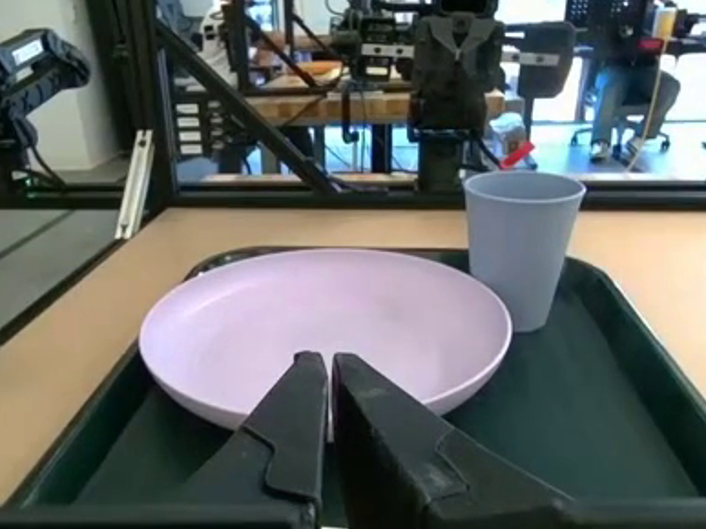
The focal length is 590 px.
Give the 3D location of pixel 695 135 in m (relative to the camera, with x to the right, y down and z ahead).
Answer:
(2.612, -0.983, 4.925)

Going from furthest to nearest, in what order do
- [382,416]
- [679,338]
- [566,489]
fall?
[679,338]
[566,489]
[382,416]

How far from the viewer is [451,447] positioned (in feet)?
0.235

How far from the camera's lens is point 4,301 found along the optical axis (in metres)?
0.553

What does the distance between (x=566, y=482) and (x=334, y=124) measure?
1611 mm

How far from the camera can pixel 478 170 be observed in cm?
76.9

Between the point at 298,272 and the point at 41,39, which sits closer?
the point at 298,272

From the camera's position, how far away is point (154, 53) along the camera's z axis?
0.718m

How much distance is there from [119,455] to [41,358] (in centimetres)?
15.5

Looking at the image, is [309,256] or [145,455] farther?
[309,256]

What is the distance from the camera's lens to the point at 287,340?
0.430 metres

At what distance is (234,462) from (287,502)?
1.1cm

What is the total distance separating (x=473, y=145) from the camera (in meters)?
0.751

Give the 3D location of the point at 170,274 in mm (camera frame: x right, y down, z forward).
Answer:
(-185, 10, 586)

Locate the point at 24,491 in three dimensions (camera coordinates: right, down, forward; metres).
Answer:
(-0.165, 0.114, 0.278)

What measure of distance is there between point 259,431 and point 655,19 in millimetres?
4954

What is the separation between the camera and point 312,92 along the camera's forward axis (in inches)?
76.23

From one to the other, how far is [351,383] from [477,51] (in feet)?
1.642

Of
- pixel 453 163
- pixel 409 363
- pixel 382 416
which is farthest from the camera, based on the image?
pixel 453 163

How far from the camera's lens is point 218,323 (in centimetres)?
43.7

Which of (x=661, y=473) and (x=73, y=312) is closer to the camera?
(x=661, y=473)

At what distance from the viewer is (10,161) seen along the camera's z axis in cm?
78.8

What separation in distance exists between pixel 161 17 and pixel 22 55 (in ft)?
0.732
